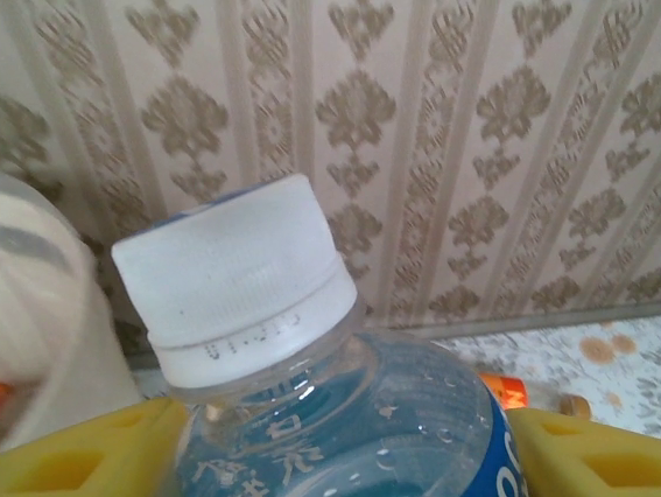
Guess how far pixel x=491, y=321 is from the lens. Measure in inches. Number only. 23.8
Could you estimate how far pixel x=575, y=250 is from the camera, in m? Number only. 0.542
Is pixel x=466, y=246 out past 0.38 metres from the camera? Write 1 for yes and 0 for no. 1
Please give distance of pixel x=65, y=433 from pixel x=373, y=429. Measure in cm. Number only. 5.3
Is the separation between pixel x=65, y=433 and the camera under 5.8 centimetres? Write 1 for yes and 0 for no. 0
